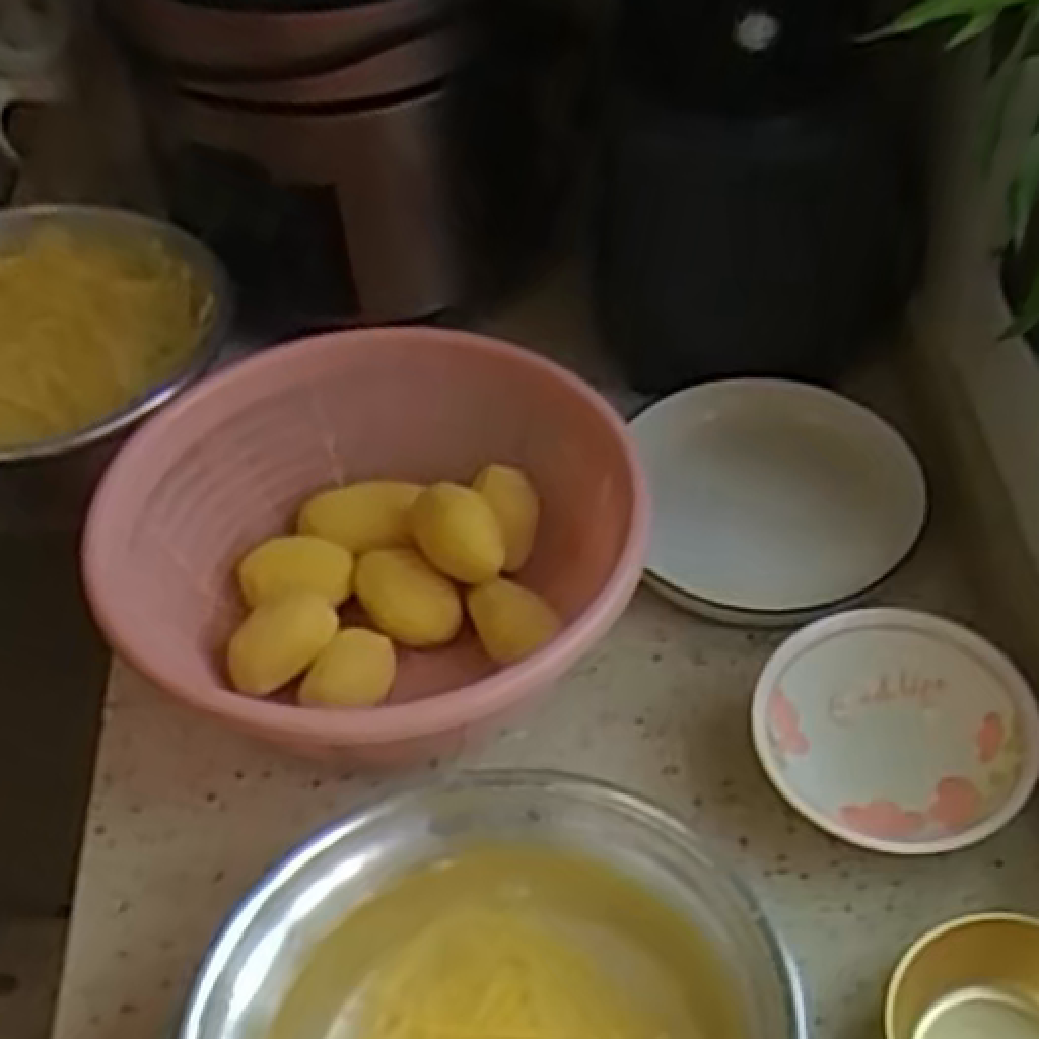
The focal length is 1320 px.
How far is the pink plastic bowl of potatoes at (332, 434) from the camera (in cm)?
74.5
